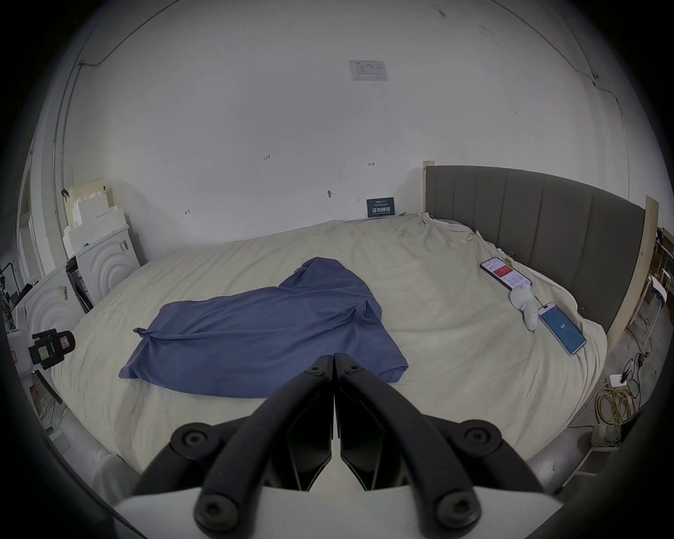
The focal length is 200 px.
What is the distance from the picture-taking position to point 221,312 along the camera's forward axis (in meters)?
0.457

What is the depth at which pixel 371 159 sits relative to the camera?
1.058 metres

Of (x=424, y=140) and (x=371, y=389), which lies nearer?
(x=371, y=389)

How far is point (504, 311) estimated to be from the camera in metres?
0.338

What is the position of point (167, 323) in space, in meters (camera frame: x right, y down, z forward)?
(-0.486, 0.153, 0.424)

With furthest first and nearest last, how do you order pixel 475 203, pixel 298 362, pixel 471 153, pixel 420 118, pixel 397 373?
pixel 471 153, pixel 420 118, pixel 475 203, pixel 298 362, pixel 397 373

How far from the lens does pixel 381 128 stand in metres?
0.974

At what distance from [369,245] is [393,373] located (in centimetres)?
53.1

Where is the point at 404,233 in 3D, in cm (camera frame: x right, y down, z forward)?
(28.8, -15.8, 81.8)

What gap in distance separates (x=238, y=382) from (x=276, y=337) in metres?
0.115

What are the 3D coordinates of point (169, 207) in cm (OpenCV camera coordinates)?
(-119.3, -44.8, 104.8)

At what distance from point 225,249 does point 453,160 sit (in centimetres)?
153.1

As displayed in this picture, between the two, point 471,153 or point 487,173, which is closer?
point 487,173

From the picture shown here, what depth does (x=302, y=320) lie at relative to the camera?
40.5 centimetres

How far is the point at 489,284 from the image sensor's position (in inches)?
16.74

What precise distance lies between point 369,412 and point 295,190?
47.31 inches

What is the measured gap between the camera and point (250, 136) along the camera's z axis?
936 millimetres

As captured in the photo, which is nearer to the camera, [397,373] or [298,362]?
[397,373]

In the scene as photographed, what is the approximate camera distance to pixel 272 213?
1155 mm

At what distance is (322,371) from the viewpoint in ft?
0.282

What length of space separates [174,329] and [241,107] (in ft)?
4.010

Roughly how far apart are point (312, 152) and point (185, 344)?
1.101m

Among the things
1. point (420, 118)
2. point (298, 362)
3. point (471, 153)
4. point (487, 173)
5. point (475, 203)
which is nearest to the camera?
point (298, 362)
